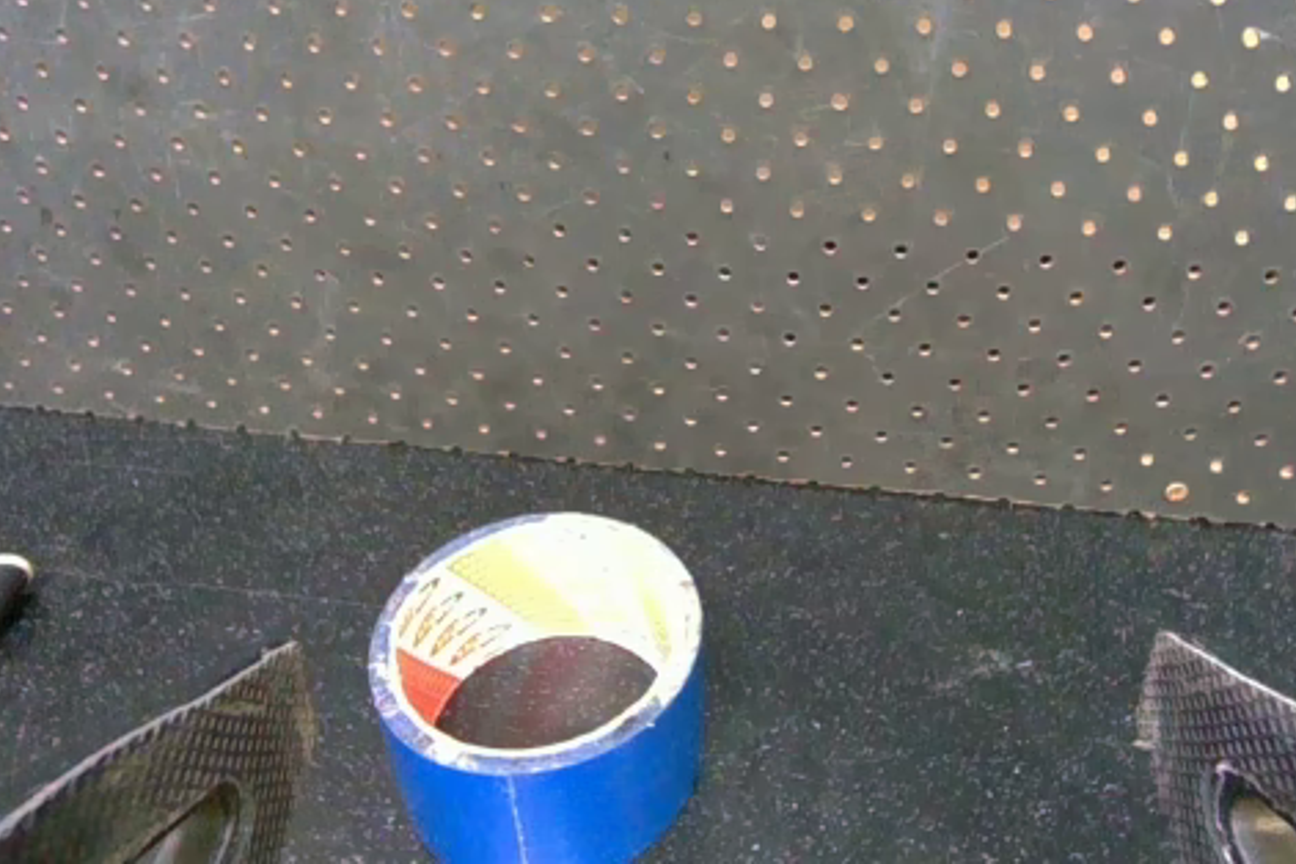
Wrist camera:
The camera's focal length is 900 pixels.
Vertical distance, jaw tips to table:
6.0 in.
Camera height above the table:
9.1 in.
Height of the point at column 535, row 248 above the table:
3.7 in.
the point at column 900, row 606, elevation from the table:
0.0 in.
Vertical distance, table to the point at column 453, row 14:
7.0 in.
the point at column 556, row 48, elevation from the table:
6.6 in.
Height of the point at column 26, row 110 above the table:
5.4 in.
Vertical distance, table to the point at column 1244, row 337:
3.1 in.
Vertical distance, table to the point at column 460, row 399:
1.0 in.
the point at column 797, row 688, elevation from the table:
0.0 in.
